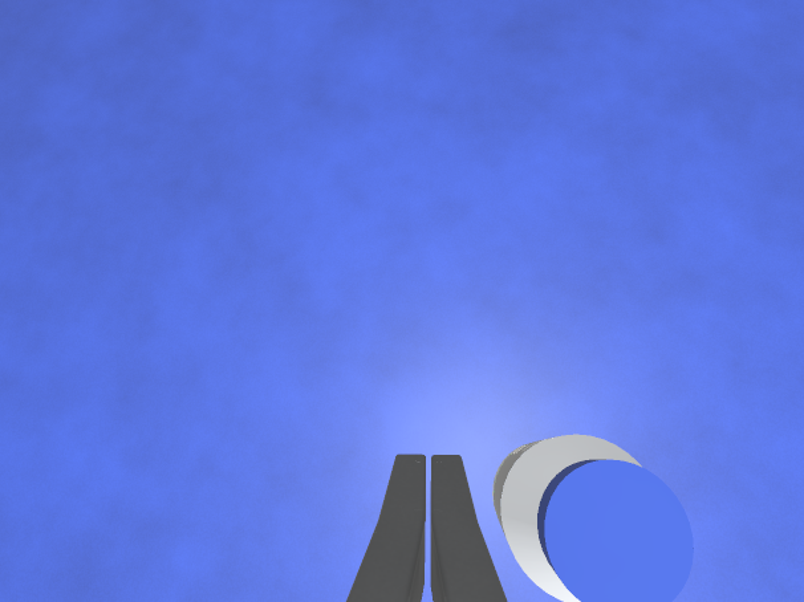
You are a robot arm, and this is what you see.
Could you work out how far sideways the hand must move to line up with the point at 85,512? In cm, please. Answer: left: 15.4 centimeters
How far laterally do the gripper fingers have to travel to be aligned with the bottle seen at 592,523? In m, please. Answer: right: 0.035 meters
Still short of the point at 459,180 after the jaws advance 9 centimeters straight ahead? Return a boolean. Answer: true
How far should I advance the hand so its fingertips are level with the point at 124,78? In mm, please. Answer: 233 millimeters
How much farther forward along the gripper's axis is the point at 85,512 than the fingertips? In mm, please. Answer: 91 millimeters
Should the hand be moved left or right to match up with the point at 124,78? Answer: left
